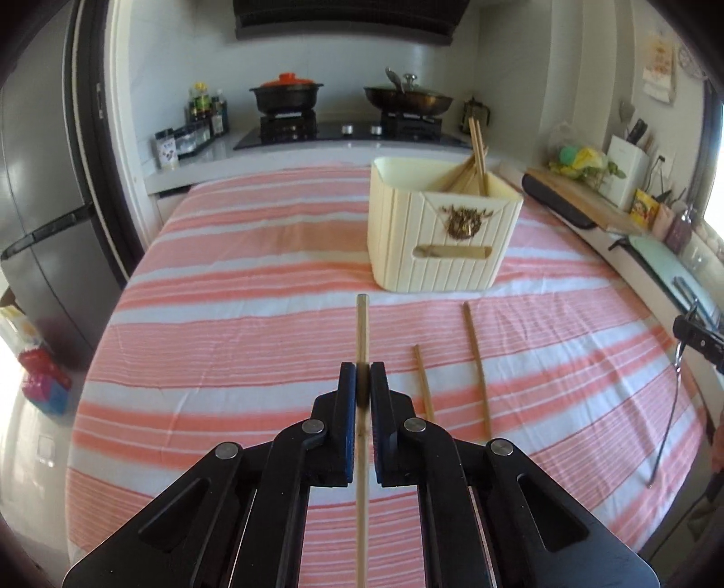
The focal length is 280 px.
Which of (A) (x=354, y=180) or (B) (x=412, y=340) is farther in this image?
(A) (x=354, y=180)

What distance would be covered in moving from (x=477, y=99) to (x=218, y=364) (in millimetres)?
1424

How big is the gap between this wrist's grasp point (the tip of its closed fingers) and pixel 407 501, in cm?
12.0

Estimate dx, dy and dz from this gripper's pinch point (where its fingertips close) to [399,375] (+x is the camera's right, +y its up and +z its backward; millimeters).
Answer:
(36, -33, -112)

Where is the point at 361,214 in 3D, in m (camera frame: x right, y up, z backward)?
(0.003, 0.143, -0.457)

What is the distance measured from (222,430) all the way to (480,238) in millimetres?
309

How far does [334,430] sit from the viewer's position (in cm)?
7.8

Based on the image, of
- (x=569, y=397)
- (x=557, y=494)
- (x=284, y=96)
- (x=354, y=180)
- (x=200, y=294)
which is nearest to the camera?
(x=557, y=494)

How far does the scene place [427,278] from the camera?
1.015 feet

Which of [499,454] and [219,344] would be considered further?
[219,344]

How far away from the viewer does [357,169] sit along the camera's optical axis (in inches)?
25.20

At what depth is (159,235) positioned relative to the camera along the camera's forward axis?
411 mm

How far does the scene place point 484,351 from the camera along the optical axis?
0.263 meters

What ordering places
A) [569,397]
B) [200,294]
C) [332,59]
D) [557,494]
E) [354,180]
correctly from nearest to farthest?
[557,494] < [569,397] < [200,294] < [354,180] < [332,59]

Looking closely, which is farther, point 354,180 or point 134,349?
point 354,180

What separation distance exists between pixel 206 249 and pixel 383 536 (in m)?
0.412

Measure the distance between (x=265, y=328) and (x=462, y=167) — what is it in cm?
32.3

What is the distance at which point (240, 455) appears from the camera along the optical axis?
6.2cm

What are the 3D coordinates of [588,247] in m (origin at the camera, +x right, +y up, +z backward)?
(0.511, 0.116, -0.462)

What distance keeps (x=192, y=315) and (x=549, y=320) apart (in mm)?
435

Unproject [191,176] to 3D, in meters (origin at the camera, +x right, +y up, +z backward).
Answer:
(-0.430, 0.316, -0.572)

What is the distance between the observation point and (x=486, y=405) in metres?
0.216

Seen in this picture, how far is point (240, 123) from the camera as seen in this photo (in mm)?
945

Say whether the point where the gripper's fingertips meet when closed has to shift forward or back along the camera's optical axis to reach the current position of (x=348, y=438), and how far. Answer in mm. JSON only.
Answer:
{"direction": "back", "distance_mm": 55}

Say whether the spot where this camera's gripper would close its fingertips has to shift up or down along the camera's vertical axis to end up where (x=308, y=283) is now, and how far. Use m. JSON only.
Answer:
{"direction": "up", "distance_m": 0.053}

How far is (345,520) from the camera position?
15.0 cm

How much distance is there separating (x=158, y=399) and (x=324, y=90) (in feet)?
4.014
